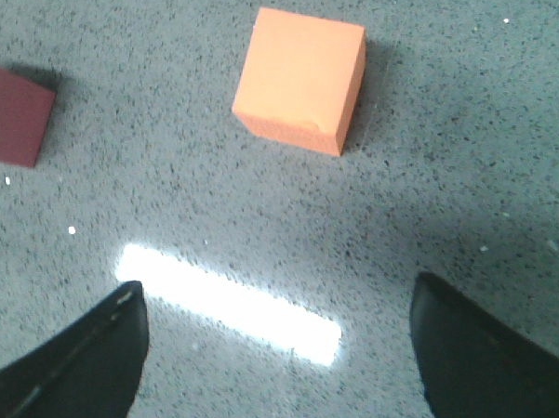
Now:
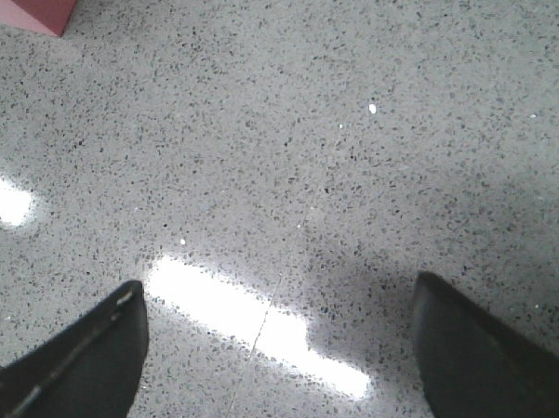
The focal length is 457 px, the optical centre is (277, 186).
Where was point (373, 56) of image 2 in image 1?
[346, 203]
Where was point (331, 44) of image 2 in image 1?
[306, 189]
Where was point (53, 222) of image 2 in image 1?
hidden
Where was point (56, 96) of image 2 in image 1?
[34, 233]
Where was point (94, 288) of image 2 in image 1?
out of view
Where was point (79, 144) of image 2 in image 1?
[64, 285]
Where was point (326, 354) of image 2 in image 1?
out of view
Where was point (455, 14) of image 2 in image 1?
[420, 165]
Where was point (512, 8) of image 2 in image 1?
[472, 162]
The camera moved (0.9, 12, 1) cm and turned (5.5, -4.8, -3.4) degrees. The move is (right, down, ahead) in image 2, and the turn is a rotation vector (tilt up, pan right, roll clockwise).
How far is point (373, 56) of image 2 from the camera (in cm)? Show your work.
Same point in image 1: (346, 203)
Lens distortion: small
Corrected for the turn = (346, 203) rotated by (-5.5, 4.8, 3.4) degrees = (384, 253)
Disparity in y = 253 − 56 = 197 px
Pixels from centre = 253 − 186 = 67 px
Depth = (focal length × move down − pixels from centre × move ahead) ÷ disparity = (457 × 12 − 67 × 1) ÷ 197 = (5484 − 67) ÷ 197 = 5417 ÷ 197 = 27.5 cm
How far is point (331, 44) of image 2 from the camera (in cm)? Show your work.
Same point in image 1: (306, 189)
Lens distortion: small
Corrected for the turn = (306, 189) rotated by (-5.5, 4.8, 3.4) degrees = (343, 236)
Disparity in y = 236 − 44 = 192 px
Pixels from centre = 236 − 186 = 50 px
Depth = (focal length × move down − pixels from centre × move ahead) ÷ disparity = (457 × 12 − 50 × 1) ÷ 192 = (5484 − 50) ÷ 192 = 5434 ÷ 192 = 28.3 cm
